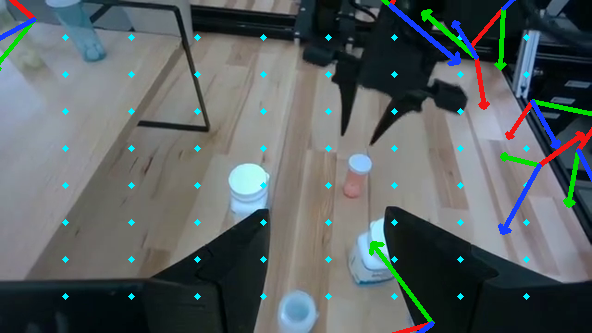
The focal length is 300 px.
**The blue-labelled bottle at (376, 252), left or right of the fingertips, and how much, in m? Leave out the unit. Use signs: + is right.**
0.058

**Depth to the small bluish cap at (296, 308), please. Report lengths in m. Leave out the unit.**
0.250

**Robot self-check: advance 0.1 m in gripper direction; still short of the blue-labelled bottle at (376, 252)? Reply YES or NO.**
YES

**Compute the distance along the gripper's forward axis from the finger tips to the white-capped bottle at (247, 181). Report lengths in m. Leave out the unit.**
0.179

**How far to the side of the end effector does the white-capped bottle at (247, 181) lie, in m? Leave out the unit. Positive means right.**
-0.062

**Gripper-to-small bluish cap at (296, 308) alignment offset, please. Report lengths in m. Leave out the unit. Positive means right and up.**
(-0.012, -0.139)

